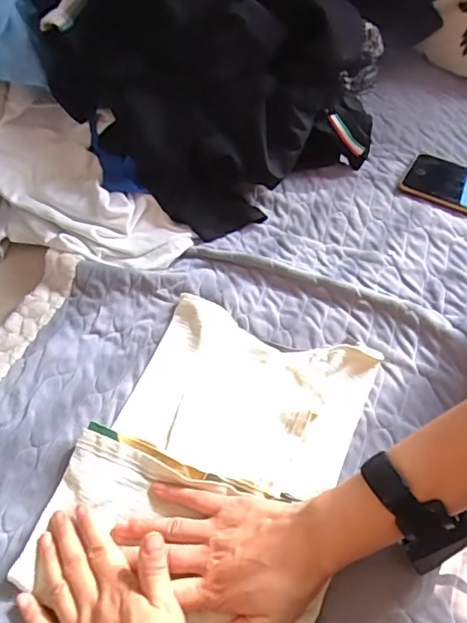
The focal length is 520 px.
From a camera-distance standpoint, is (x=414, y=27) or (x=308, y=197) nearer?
(x=308, y=197)

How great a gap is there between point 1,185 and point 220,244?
27.4cm

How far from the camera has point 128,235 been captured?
629mm

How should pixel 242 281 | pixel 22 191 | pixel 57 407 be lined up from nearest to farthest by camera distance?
pixel 57 407
pixel 242 281
pixel 22 191

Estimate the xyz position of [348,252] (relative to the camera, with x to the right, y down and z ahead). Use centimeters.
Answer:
(13.9, -7.1, 61.3)

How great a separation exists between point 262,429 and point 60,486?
7.19 inches

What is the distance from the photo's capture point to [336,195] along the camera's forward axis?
0.668 meters

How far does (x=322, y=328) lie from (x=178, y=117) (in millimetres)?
304

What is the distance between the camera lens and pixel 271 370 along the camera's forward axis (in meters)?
0.520

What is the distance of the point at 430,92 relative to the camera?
77.7cm

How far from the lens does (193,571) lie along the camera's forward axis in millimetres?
407

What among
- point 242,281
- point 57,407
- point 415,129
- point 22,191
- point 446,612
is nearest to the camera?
point 446,612

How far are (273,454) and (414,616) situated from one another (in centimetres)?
16.8

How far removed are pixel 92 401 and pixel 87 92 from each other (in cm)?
38.2

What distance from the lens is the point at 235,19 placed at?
1.934ft

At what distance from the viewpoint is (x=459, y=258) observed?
0.589 m

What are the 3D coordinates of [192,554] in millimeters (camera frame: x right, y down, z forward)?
(-31, 192, 412)

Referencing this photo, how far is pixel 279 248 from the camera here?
623 mm

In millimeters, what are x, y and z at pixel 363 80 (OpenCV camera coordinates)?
(197, -347, 763)

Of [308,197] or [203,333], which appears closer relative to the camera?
[203,333]

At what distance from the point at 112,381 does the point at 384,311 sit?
295mm

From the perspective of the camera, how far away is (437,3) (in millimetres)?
767

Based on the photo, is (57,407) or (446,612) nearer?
(446,612)
